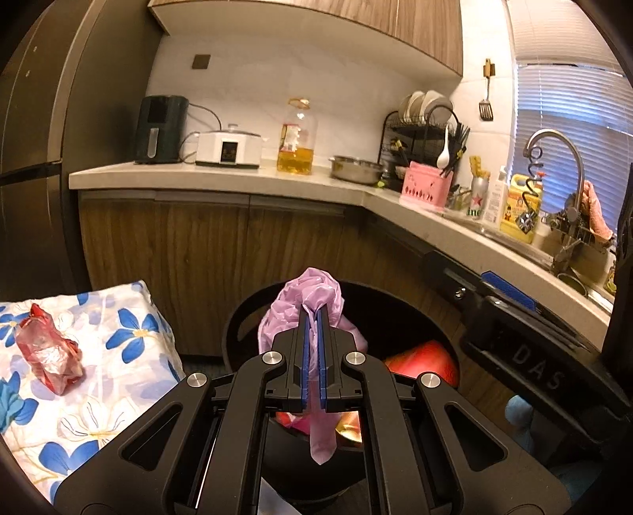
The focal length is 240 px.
The range from the camera to the crumpled purple plastic bag at (307, 294) is 12.3 centimeters.
Looking through the camera, the spot at pixel (212, 319) is about 76.6 centimeters away.
In the real scene, the black trash bin at (240, 317) and the spot at pixel (282, 343) are separated by 13.9 centimeters, point to point.
